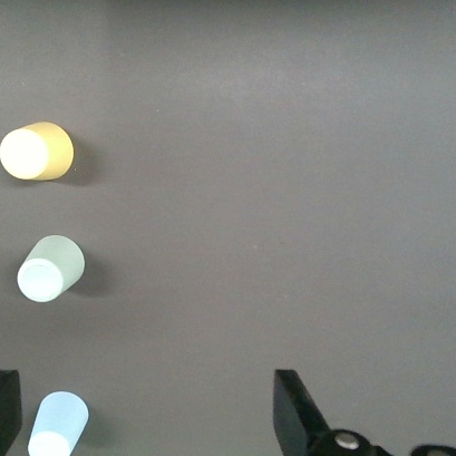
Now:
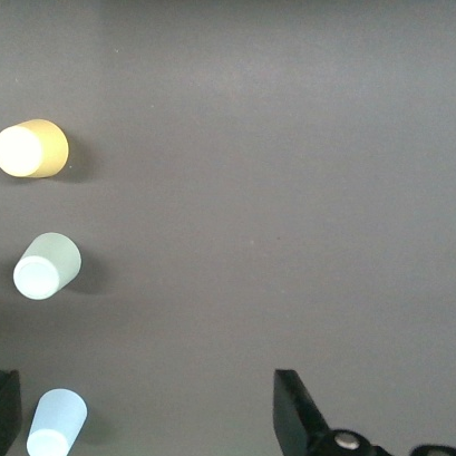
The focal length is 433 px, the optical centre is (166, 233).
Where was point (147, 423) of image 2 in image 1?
[148, 426]
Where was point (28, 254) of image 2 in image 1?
[32, 257]
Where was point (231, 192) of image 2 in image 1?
[235, 196]
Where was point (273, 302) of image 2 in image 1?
[276, 307]
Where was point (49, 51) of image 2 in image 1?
[56, 55]
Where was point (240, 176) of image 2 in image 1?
[244, 181]
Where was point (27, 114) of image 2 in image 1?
[33, 116]
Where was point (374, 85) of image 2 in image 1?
[378, 91]
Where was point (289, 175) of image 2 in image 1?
[293, 180]
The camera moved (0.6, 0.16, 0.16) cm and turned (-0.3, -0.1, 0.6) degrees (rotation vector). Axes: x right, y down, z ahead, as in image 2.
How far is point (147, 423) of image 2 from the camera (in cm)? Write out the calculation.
In image 1: (148, 426)
Lens distortion: small
Without the rotation = (148, 426) rotated by (0.3, 0.1, -0.6) degrees = (151, 423)
Shift in x = 151 − 147 = 4 px, too small to triangulate
Estimated depth ≈ 66.9 cm
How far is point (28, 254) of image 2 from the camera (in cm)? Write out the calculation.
In image 1: (32, 257)
Lens distortion: small
Without the rotation = (32, 257) rotated by (0.3, 0.1, -0.6) degrees = (33, 256)
Shift in x = 33 − 28 = 5 px, too small to triangulate
Estimated depth ≈ 52.3 cm
